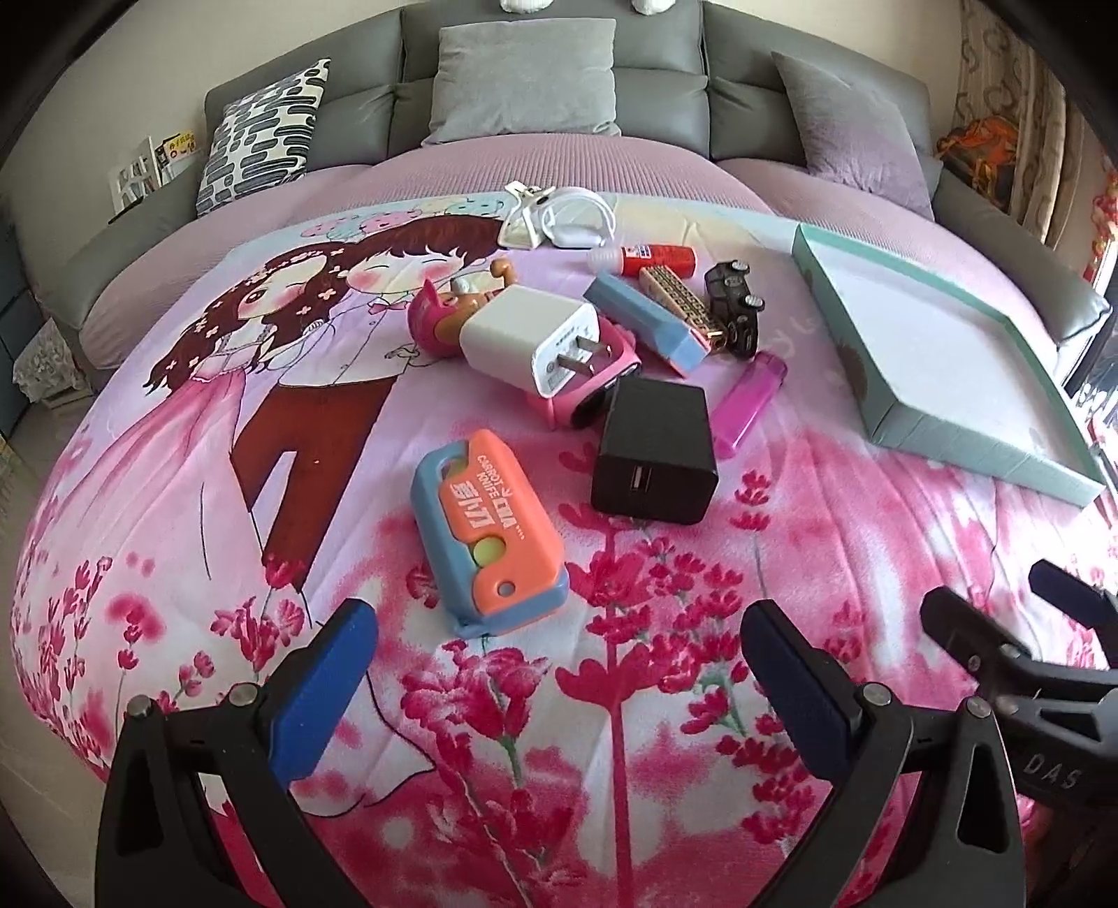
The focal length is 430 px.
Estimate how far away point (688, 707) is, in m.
0.112
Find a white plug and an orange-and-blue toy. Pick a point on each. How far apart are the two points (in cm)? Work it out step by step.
White plug: at (530, 339), depth ≈ 15.5 cm
Orange-and-blue toy: at (490, 540), depth ≈ 13.0 cm
Offset across the image ≈ 7.2 cm
Depth offset = 15.5 - 13.0 = 2.5 cm
Distance = √(offset across the image² + depth offset²) = √(7.2² + 2.5²) = 7.6 cm
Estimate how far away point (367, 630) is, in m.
0.102
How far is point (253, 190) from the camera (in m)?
0.666
